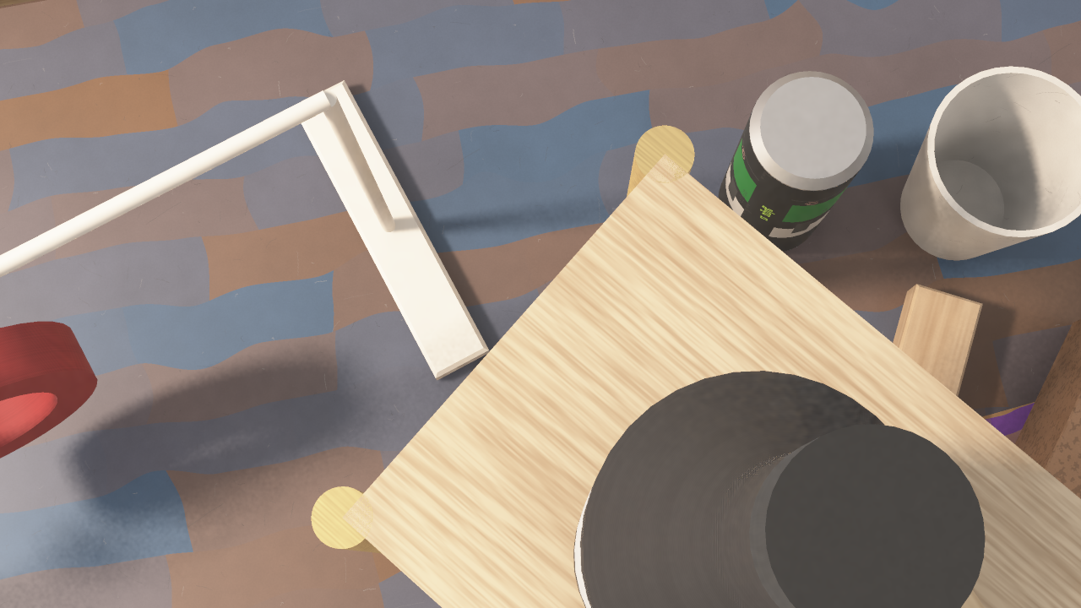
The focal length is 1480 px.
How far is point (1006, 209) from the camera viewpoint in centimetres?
75.2

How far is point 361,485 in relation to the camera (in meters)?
0.737

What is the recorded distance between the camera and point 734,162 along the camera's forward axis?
2.254 feet

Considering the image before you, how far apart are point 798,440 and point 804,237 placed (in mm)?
469

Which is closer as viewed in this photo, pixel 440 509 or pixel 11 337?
pixel 440 509

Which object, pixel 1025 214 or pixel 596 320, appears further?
pixel 1025 214

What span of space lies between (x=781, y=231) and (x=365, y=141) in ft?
0.710

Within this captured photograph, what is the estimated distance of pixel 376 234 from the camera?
74.8cm

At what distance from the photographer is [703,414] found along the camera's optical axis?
302 mm

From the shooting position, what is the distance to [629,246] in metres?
0.518

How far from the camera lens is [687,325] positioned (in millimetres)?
513

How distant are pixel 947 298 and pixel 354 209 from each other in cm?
29.8

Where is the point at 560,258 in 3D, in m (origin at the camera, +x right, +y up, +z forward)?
(0.010, 0.023, 0.757)

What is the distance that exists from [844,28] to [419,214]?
0.799 feet

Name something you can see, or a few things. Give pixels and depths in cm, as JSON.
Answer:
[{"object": "can", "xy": [797, 155], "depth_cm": 62.6}]

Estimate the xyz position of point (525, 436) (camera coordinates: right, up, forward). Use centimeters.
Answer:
(-0.5, -4.5, 50.6)

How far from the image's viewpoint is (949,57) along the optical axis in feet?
2.538

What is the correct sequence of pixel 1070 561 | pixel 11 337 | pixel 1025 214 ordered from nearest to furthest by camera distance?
pixel 1070 561 < pixel 11 337 < pixel 1025 214
